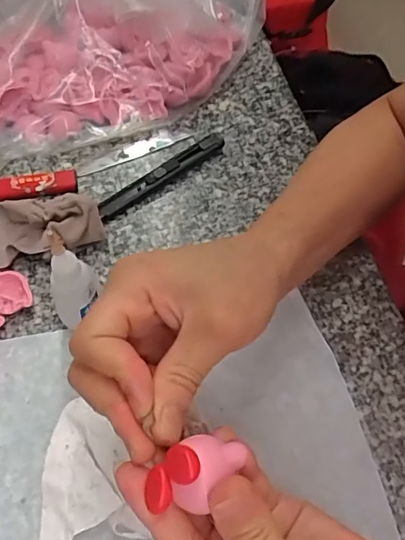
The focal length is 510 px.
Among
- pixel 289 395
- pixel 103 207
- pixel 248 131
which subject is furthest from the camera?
pixel 248 131

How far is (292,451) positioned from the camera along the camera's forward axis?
0.988ft

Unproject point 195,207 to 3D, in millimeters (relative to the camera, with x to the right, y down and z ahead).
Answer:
(-6, -49, 400)

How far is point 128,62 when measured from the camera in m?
0.445

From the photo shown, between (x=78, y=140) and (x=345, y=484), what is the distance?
0.327 metres

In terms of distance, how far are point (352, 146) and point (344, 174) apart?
0.130 ft

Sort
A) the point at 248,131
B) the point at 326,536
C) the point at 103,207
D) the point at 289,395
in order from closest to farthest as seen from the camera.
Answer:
the point at 326,536 → the point at 289,395 → the point at 103,207 → the point at 248,131

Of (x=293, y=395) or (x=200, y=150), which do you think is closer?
(x=293, y=395)

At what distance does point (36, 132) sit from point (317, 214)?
0.845ft

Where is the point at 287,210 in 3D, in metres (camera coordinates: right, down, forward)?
(0.047, -0.033, 0.283)

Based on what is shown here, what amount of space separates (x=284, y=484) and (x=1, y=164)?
325mm

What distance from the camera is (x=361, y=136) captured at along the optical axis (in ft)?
1.163

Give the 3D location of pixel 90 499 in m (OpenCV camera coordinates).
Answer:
(-0.061, 0.124, 0.273)

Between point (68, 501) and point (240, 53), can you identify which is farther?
point (240, 53)

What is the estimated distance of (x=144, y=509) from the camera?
19.8cm

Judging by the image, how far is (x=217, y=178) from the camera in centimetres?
41.7

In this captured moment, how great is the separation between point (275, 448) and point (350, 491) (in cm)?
4.7

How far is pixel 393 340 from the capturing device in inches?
13.42

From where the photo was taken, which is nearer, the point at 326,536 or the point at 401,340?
the point at 326,536

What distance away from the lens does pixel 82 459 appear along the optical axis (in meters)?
0.288

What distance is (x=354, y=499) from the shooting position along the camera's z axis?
288mm

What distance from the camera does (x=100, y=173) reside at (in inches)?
16.38

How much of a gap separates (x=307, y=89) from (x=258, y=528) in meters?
0.658
